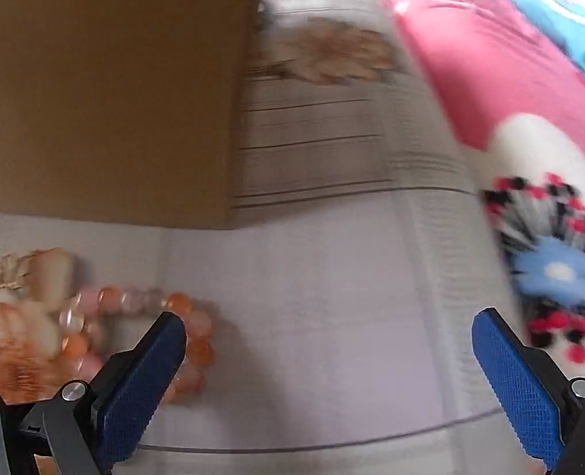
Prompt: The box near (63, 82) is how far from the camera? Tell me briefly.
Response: It's roughly 0.077 meters from the lens.

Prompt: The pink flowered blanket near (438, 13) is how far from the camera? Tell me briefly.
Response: It's roughly 0.266 meters from the lens.

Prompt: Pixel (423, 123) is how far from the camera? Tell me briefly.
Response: It's roughly 0.167 meters from the lens.

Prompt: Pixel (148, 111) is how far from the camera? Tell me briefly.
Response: It's roughly 0.091 meters from the lens.

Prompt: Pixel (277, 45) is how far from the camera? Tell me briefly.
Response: It's roughly 0.211 meters from the lens.

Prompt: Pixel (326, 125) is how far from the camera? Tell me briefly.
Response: It's roughly 0.169 meters from the lens.

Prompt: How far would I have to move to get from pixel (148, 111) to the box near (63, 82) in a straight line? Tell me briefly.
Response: Approximately 0.028 meters.

